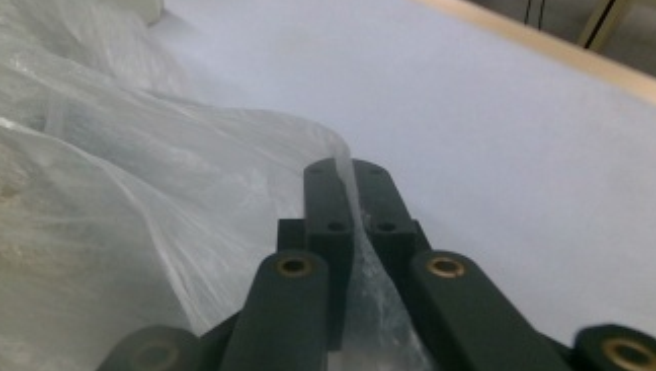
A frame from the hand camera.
Distance of point 511,276 from the lens?
about 26 centimeters

Distance of point 241,90 from the lens?
about 36 centimeters

Distance of point 223,90 from the lens?
about 36 centimeters

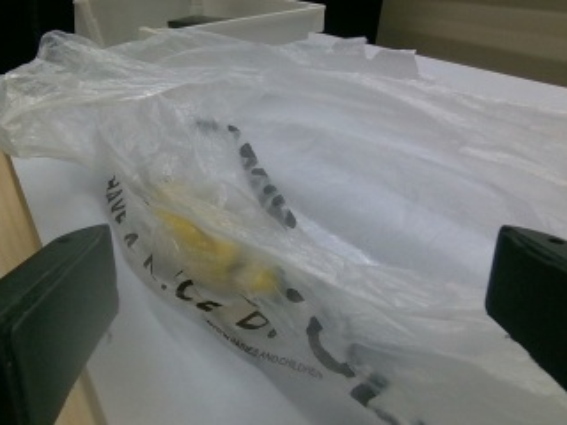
Distance of point 559,55 from the lens?
about 129 centimeters

Distance of point 559,34 from the lens?
about 127 centimeters

Distance of point 310,218 from the lens?
about 25 centimeters

